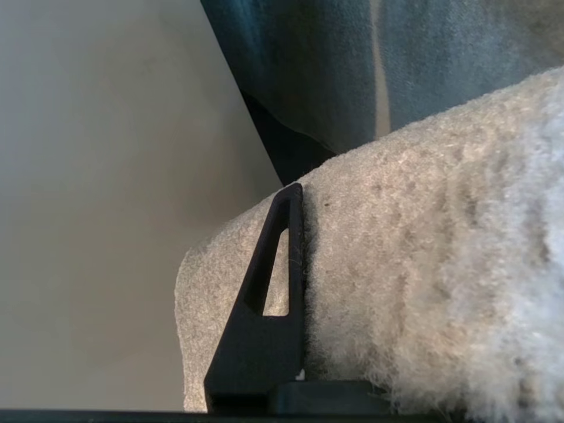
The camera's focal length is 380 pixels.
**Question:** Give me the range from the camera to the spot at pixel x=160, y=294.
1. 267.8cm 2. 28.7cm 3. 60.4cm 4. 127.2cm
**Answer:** 2

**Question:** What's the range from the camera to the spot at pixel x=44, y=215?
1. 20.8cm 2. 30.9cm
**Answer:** 1

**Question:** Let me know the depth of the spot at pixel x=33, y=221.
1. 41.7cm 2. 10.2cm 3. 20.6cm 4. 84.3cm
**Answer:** 3

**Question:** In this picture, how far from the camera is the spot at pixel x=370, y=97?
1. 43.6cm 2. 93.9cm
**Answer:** 1

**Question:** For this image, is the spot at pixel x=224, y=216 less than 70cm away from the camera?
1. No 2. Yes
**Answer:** 2

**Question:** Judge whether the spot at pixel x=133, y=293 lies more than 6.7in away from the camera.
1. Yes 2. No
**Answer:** 1

